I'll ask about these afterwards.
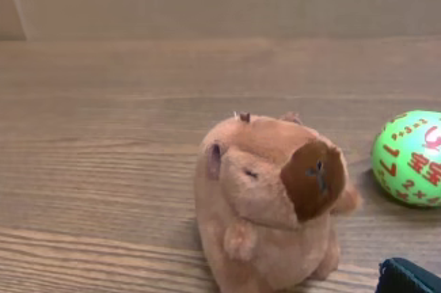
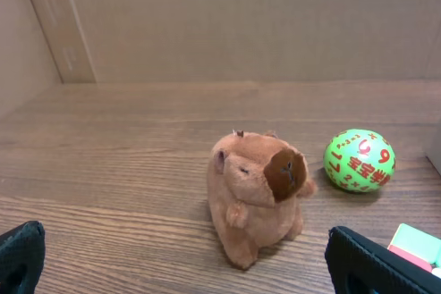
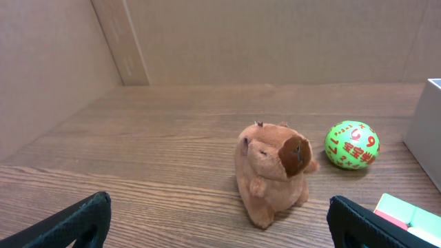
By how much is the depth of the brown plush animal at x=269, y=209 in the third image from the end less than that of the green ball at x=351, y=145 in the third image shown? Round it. 0.06 m
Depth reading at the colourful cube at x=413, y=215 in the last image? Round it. 0.19 m
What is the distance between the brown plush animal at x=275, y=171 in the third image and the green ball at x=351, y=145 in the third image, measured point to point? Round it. 0.13 m
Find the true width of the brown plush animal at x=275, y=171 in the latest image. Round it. 0.09 m
